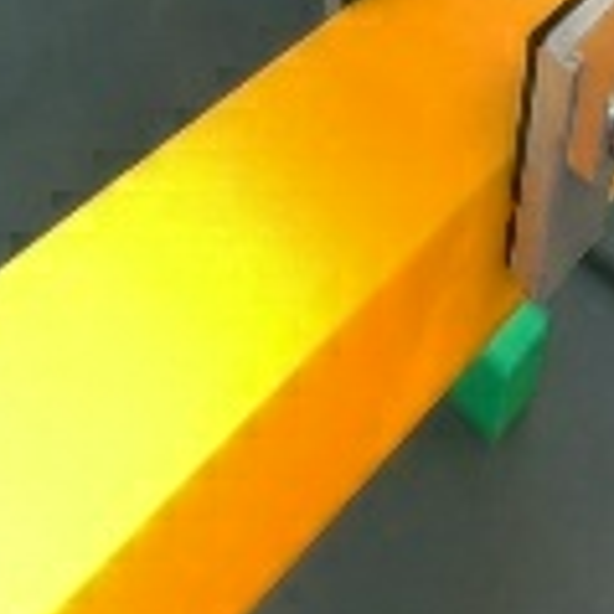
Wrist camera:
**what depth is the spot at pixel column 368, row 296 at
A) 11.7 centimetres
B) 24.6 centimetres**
A)

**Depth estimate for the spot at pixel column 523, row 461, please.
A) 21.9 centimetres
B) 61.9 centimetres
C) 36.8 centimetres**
C)

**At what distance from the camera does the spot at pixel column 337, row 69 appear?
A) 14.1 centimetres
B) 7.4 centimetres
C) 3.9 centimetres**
A)

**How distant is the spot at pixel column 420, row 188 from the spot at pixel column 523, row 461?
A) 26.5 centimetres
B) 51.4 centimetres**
A)

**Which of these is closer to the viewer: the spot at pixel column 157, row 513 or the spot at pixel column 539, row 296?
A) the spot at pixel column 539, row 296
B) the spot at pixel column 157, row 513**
B)

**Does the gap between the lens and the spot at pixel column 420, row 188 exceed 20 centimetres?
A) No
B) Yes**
A)

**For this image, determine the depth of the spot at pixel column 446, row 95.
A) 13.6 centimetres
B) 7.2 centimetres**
A)

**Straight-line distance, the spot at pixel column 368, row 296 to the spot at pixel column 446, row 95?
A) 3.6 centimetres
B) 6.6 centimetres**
A)

